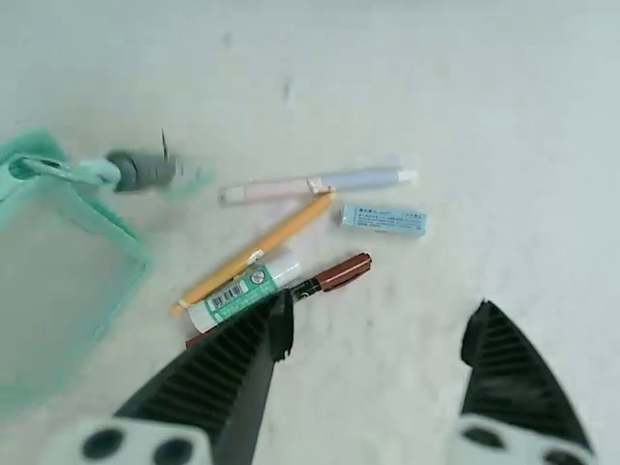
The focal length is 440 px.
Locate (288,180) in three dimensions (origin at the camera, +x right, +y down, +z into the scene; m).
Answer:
(-0.024, -0.040, 0.333)

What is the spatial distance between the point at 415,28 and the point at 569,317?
0.829 ft

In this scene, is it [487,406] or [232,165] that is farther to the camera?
[232,165]

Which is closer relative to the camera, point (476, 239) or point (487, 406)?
point (487, 406)

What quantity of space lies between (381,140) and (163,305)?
8.03 inches

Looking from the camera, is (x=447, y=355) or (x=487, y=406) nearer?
(x=487, y=406)

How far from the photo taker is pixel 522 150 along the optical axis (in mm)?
339

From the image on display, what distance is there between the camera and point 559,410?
82mm

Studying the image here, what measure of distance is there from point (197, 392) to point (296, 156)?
0.264m

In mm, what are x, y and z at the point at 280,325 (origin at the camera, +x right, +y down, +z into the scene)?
(-11, 26, 120)

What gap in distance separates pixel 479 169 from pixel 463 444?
292mm

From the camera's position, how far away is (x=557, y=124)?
343 millimetres

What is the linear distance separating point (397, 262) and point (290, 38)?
0.655ft

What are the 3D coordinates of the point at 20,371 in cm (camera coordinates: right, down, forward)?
(-20.9, 9.7, 30.6)

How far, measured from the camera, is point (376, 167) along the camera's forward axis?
13.21 inches

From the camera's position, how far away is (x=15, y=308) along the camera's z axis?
31.4 centimetres

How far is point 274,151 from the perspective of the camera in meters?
0.337

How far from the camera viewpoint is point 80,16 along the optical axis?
0.357 meters

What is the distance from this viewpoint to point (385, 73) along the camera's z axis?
0.350 metres

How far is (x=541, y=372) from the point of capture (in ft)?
0.306

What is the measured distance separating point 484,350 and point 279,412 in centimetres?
23.5
